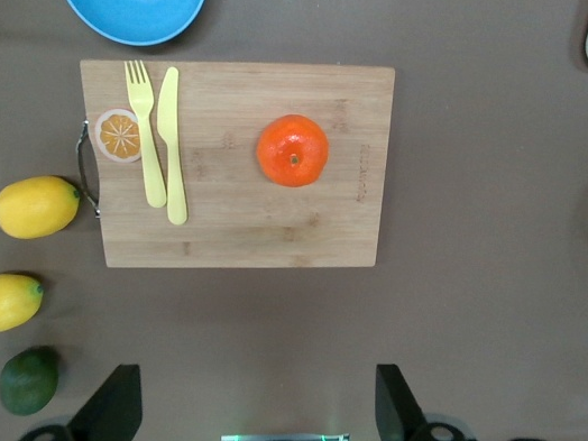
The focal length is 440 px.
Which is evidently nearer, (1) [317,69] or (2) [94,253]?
(1) [317,69]

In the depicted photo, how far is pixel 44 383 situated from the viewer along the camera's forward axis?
20.94 inches

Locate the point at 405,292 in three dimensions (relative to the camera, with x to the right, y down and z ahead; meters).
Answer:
(0.148, 0.095, 0.580)

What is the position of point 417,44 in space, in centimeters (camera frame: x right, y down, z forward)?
(13.5, -19.2, 47.0)

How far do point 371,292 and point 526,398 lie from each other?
0.319m

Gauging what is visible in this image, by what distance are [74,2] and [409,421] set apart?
43.2 centimetres

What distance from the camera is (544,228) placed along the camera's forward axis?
56.3 centimetres

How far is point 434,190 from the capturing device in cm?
53.2

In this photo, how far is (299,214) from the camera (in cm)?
51.6

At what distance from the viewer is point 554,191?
1.790 ft

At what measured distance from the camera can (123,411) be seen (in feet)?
0.451

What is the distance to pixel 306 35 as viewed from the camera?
0.458 m

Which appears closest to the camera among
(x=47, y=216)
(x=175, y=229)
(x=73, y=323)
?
(x=47, y=216)

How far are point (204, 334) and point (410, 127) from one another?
14.58 inches

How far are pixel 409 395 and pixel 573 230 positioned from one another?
0.552 m

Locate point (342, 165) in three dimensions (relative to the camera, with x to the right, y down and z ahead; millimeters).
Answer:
(56, -63, 499)

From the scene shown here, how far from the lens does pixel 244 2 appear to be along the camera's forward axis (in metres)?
0.442

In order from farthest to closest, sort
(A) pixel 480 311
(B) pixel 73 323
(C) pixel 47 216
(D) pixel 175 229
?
(A) pixel 480 311
(B) pixel 73 323
(D) pixel 175 229
(C) pixel 47 216

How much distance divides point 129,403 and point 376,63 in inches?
16.90

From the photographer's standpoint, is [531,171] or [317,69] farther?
[531,171]

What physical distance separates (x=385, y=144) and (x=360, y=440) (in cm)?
45.7

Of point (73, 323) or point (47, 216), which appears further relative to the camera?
point (73, 323)

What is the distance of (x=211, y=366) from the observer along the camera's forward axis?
597 millimetres
